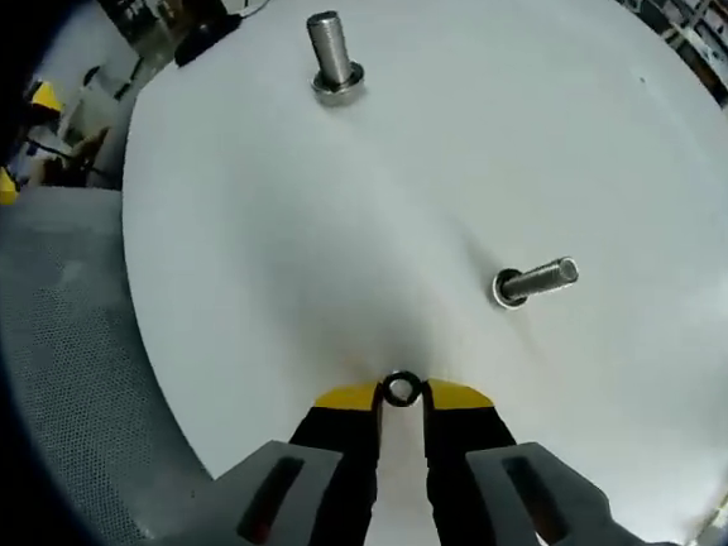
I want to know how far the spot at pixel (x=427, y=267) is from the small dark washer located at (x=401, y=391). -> Straight line: 6.3 centimeters.
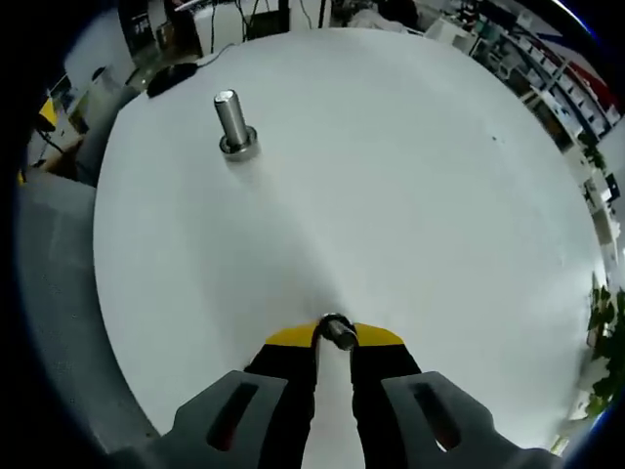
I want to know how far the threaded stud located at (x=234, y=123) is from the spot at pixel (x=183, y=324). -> Straight line: 16.5 centimeters.
